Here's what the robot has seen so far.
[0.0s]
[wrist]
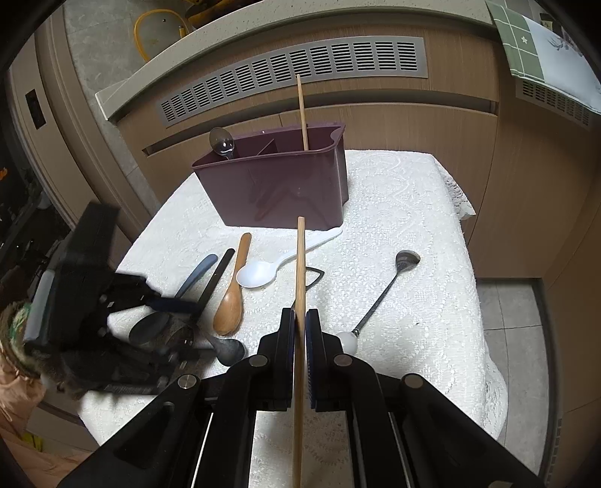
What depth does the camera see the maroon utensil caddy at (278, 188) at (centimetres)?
24.8cm

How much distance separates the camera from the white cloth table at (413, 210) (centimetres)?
26.7cm

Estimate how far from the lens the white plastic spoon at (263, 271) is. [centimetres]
25.6cm

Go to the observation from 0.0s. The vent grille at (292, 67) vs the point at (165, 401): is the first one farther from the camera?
Yep

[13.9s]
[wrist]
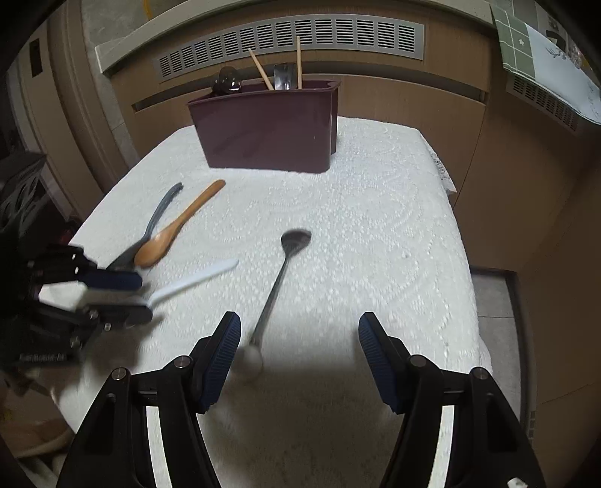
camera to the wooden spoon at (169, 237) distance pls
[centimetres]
21.1cm

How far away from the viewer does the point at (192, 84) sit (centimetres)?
39.1cm

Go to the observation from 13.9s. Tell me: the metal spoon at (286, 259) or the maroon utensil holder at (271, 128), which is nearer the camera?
The metal spoon

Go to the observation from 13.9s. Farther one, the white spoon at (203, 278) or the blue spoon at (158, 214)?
The blue spoon

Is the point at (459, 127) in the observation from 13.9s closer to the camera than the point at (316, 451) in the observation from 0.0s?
Nope

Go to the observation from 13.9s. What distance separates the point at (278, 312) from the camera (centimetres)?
16.0cm

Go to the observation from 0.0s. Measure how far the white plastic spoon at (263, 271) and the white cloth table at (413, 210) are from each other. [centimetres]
20.2cm

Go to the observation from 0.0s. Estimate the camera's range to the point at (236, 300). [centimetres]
22.9cm

